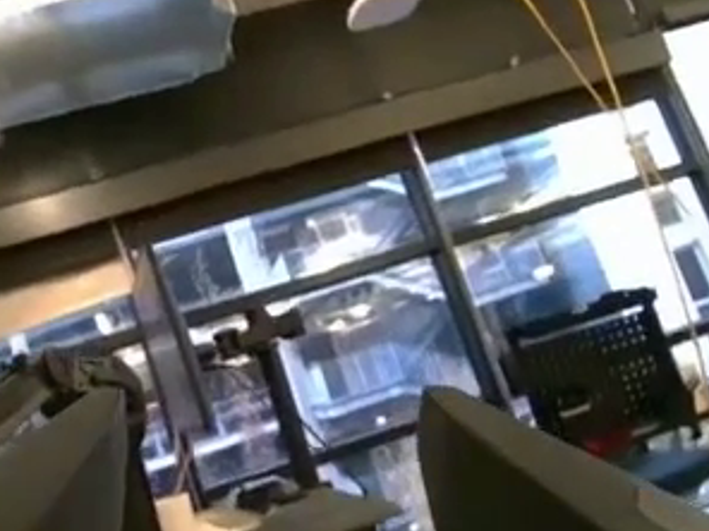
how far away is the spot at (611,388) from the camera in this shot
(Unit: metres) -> 2.65
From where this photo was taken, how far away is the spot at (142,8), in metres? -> 2.97
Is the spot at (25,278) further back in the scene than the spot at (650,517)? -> yes
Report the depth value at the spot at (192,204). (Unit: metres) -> 3.72
